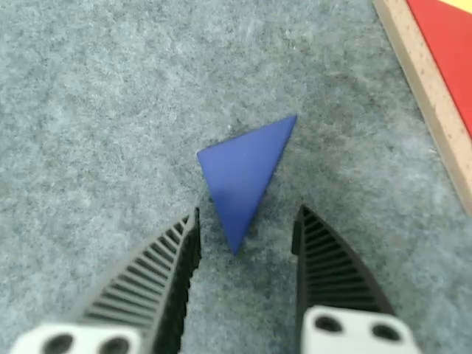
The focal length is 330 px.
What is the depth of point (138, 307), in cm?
8.2
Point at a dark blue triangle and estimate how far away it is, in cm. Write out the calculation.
Pixel: (243, 172)
Edges: (197, 154), (268, 186)
Apparent size = sqrt((268 - 197)^2 + (186 - 154)^2) = 78 px
True size ≈ 3.0 cm
Distance = focal length * true size / apparent size = 330 * 3.0 / 78 = 12.7 cm
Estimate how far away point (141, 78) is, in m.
0.14
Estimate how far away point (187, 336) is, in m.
0.13
